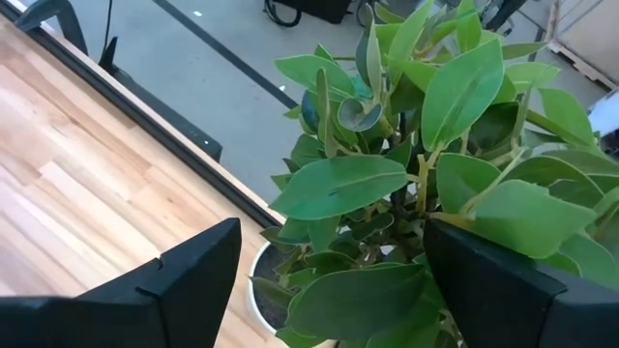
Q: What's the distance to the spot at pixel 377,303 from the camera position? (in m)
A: 0.10 metres
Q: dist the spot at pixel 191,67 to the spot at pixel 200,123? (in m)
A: 0.38 metres
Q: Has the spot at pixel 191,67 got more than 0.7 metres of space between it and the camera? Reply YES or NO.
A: YES
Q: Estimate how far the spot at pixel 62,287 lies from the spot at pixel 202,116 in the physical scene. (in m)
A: 1.30 metres
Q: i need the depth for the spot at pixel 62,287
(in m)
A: 0.41 metres
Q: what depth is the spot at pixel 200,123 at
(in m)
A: 1.58 metres
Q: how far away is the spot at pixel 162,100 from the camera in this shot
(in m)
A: 1.57 metres
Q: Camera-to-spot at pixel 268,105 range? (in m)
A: 1.78 metres
